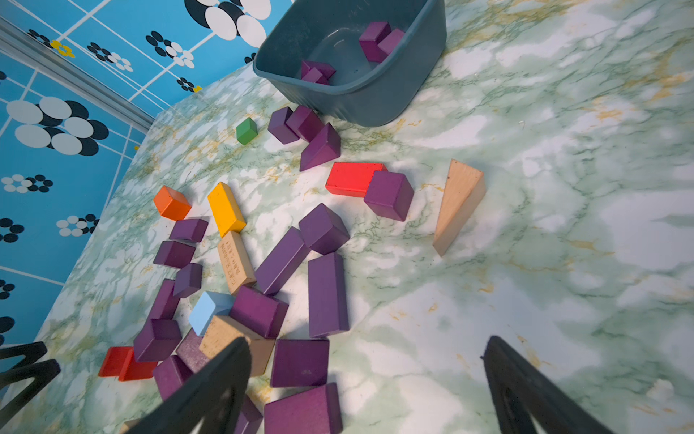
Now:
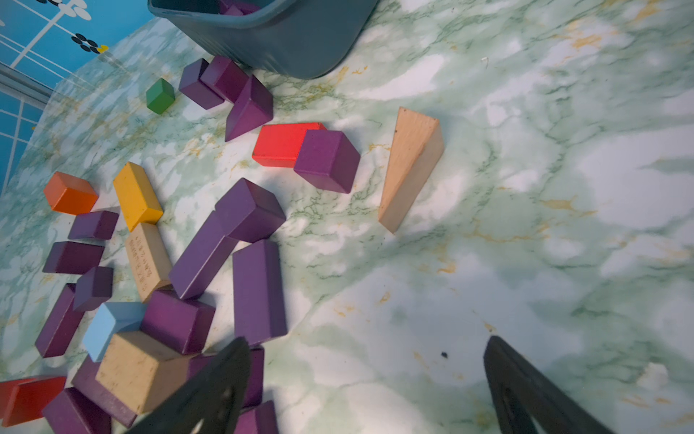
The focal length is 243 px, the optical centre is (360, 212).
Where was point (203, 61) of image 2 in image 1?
[288, 109]
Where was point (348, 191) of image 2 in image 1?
[403, 219]
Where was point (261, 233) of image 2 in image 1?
[331, 247]
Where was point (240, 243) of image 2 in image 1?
[311, 254]
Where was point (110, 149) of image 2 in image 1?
[202, 169]
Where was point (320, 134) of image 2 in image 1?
[385, 175]
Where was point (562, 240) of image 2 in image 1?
[585, 274]
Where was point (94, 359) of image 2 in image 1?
[198, 334]
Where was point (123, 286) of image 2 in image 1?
[210, 281]
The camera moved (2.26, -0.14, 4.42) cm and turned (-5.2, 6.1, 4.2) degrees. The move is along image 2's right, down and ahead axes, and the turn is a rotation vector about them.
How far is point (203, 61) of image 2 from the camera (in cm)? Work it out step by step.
Same point in image 1: (288, 109)
Lens distortion: small, but non-square pixels can throw off triangulation
Depth by eye ≈ 24.4 cm
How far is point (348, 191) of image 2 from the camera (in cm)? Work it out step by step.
Same point in image 1: (403, 219)
Lens distortion: small
Corrected for the turn = (403, 219) rotated by (5.2, -6.1, -4.2) degrees = (376, 195)
Disparity in x = 376 - 348 = 28 px
Pixels from centre = 376 - 360 = 16 px
Depth = (focal length * move right - pixels from centre * move ahead) / disparity = (243 * 2.26 - 16 * 4.42) / 28 = (549.18 - 70.72) / 28 = 478.46 / 28 = 17.1 cm
